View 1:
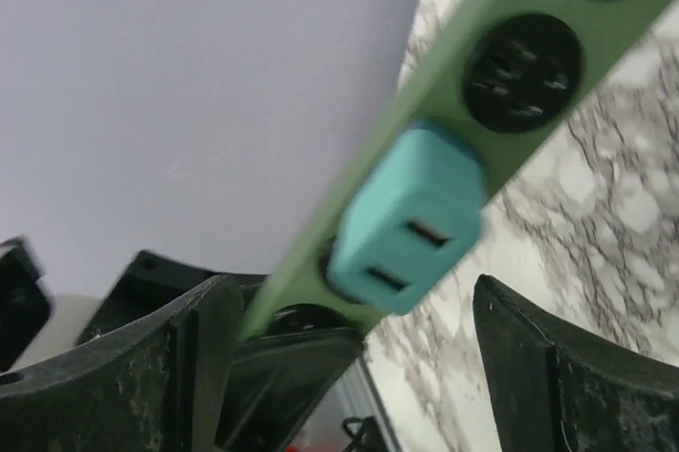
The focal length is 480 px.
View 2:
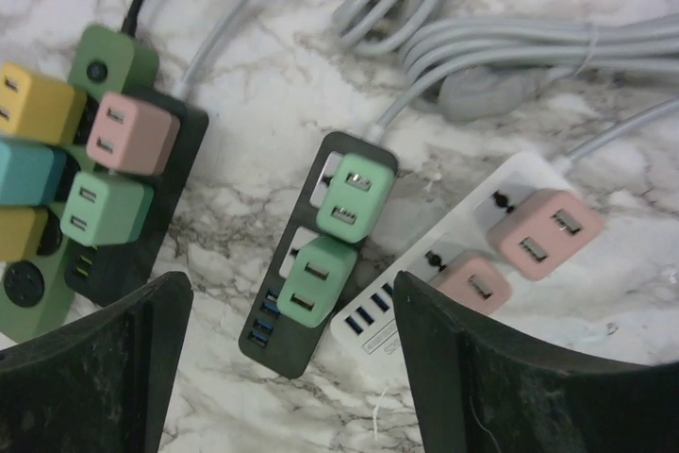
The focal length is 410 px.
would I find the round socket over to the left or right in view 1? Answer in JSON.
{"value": "right"}
